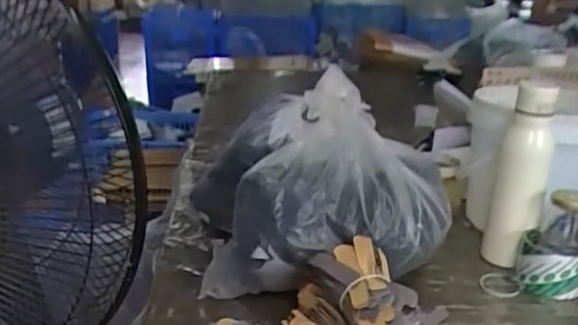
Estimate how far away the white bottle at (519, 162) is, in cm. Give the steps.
Endpoints: (541, 81), (504, 268)
Actual span ≈ 25.0 cm
Apparent span = sqrt((541 - 504)^2 + (268 - 81)^2) = 191 px
Focal length ≈ 590 px
Depth = focal length * actual span / apparent span = 590 * 25.0 / 191 = 77.2 cm
